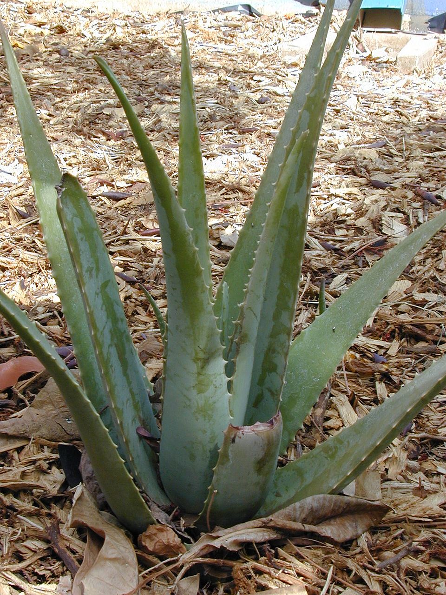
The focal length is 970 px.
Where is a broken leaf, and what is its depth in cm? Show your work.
Pixel: (297, 523)
Opposite edges: (180, 558), (388, 507)
Span in pixels = sqrt((388 - 180)^2 + (558 - 507)^2) = 214 px
Real span: about 19.6 cm
Distance from the camera = focal length * real span / span in pixels = 970 * 19.6 / 214 = 88.8 cm
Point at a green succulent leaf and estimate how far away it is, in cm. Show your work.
Pixel: (184, 343)
Opposite edges: (99, 57), (199, 511)
Span in pixels = sqrt((199 - 99)^2 + (511 - 57)^2) = 465 px
Real span: about 40.2 cm
Distance from the camera = focal length * real span / span in pixels = 970 * 40.2 / 465 = 83.9 cm
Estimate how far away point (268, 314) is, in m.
0.878
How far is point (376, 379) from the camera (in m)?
1.101
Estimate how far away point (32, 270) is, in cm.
123.2
